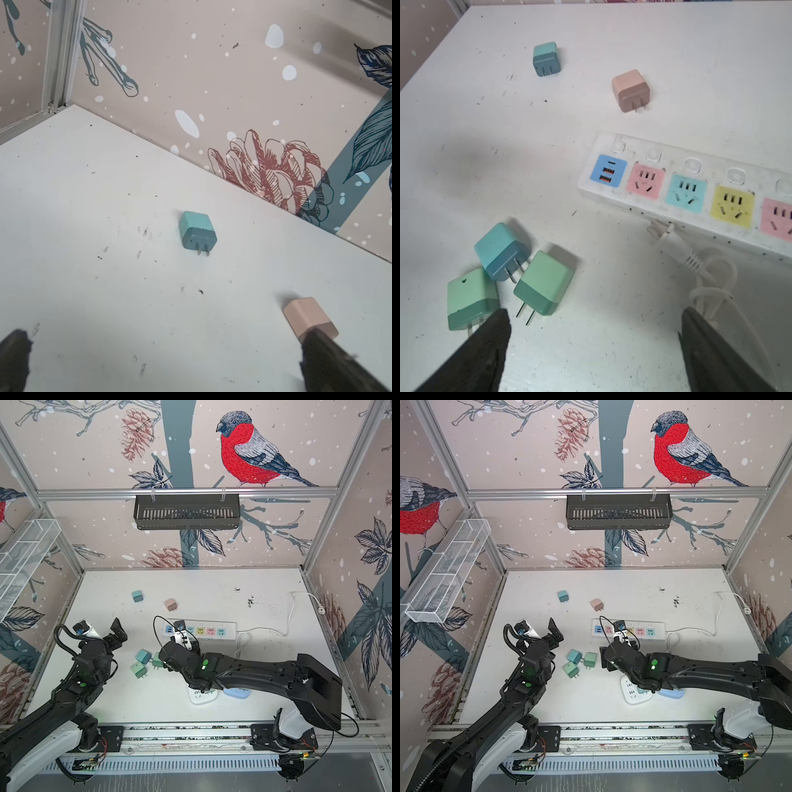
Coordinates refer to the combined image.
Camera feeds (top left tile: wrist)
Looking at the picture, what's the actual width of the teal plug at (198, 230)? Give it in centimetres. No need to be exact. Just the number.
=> 5
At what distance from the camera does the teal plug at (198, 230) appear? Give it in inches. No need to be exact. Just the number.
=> 15
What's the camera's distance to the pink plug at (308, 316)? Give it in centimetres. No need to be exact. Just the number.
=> 32
